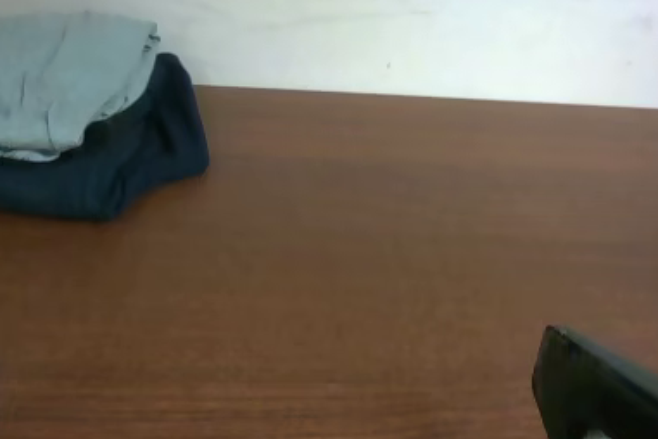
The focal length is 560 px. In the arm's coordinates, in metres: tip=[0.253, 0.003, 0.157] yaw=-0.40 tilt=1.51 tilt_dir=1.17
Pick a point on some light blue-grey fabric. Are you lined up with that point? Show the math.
Light blue-grey fabric: pixel (37, 73)
Where the gripper would land if it went straight down: below the picture
Gap right in the picture: about -0.173 m
Gap up in the picture: about 0.345 m
Picture right, in the arm's axes = (cos(yaw), sin(yaw)) = (cos(-0.40), sin(-0.40)) = (0.921, -0.389)
Picture up, in the arm's axes = (-sin(yaw), cos(yaw)) = (0.389, 0.921)
Move = gap right * picture right + gap up * picture up = -0.173 * (0.921, -0.389) + 0.345 * (0.389, 0.921) = (-0.025, 0.385) m
Goal = tip + move = (0.253, 0.003) + (-0.025, 0.385) = (0.228, 0.388) m
Length of the move = sqrt((-0.025)^2 + 0.385^2) = 0.386 m
Lined up (within 0.02 m)? 0.386 >= 0.02, so no
